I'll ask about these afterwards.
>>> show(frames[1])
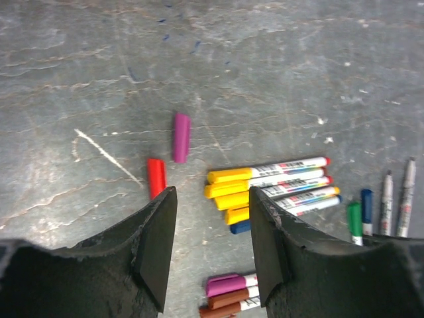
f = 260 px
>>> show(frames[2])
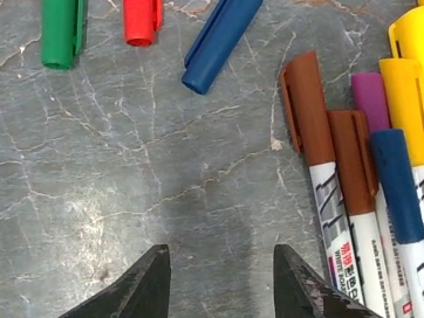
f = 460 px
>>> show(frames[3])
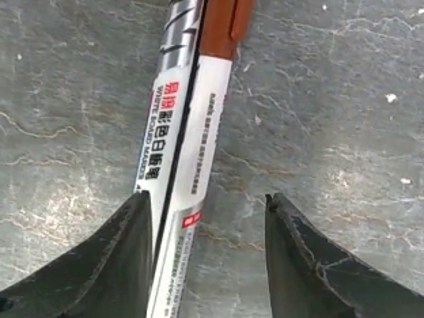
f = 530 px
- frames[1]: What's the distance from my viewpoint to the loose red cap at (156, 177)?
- 21.2 cm
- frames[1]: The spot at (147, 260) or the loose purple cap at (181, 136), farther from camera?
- the loose purple cap at (181, 136)
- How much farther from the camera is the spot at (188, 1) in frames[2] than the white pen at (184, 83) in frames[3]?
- 2.7 cm
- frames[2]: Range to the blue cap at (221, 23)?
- 17.2 cm
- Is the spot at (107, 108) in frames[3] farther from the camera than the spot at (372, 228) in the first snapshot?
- no
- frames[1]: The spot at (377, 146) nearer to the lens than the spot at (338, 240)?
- no
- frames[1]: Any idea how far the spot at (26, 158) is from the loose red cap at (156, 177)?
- 9.5 cm
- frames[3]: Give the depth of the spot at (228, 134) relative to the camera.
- 16.6 cm
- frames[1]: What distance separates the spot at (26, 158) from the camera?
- 18.6 cm
